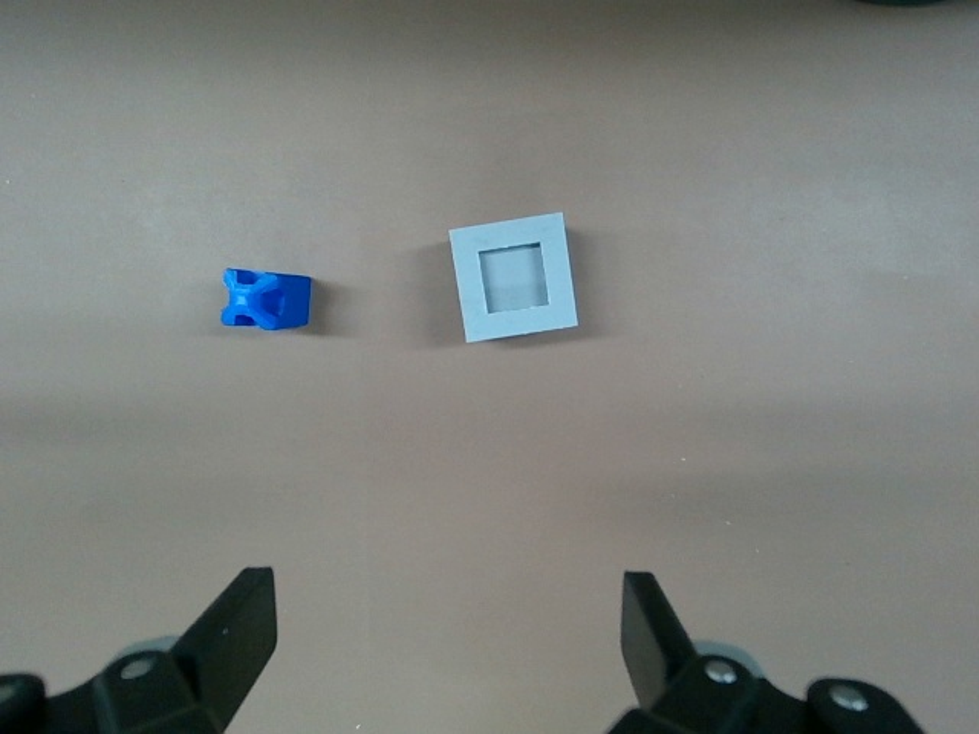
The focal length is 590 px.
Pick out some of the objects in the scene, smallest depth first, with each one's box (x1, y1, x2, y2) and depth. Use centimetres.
blue plastic block: [222, 269, 312, 330], 47.1 cm
blue plastic block: [450, 213, 578, 343], 47.5 cm

